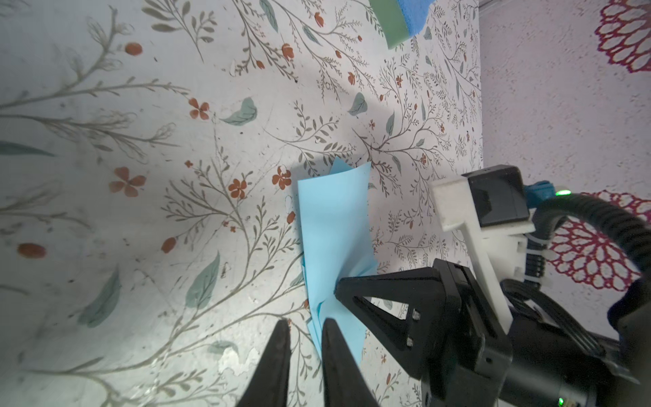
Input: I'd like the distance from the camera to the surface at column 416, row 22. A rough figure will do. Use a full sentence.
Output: Looking through the camera, the surface at column 416, row 22 is about 0.25 metres away.
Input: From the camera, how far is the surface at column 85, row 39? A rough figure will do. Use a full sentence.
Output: The camera sees the surface at column 85, row 39 at a depth of 0.11 metres.
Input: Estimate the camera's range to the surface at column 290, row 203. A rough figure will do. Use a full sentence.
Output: The surface at column 290, row 203 appears at a camera distance of 0.18 metres.
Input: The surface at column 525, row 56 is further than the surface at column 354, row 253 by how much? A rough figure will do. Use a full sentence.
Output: Behind the surface at column 354, row 253, at a greater camera distance, sits the surface at column 525, row 56, by 0.28 metres.
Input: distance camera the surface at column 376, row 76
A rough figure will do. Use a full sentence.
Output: In this image, the depth of the surface at column 376, row 76 is roughly 0.26 metres.
